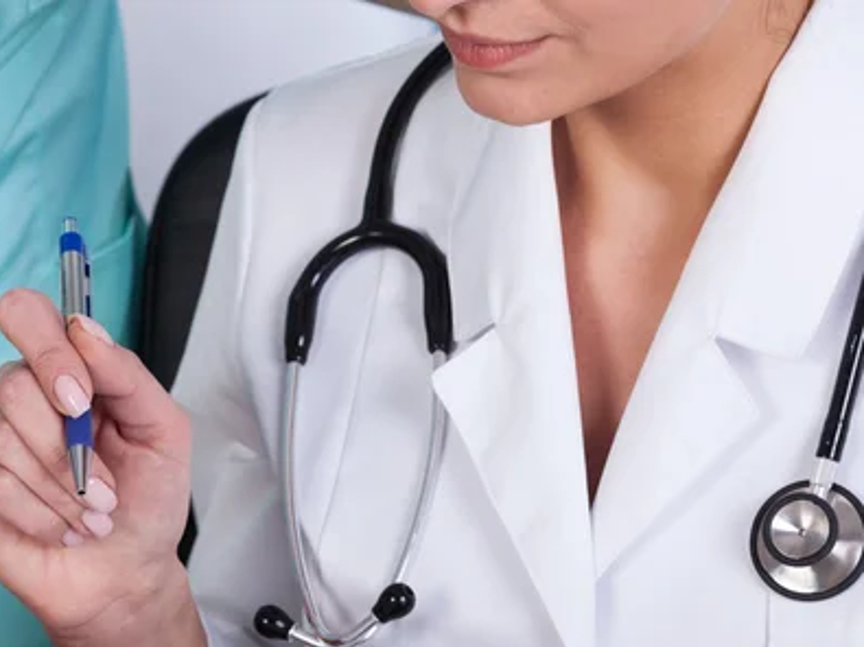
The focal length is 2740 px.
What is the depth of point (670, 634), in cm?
115.7
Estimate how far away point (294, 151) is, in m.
1.331
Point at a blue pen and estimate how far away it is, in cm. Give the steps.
Position in the image: (68, 309)
Endpoints: (73, 219), (82, 492)
Span in pixels = sqrt((82 - 73)**2 + (492 - 219)**2) = 273 px
Actual span ~ 11.0 cm
Distance from the camera = focal length * actual span / span in pixels = 2740 * 11.0 / 273 = 110.4 cm
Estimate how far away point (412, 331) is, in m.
1.264
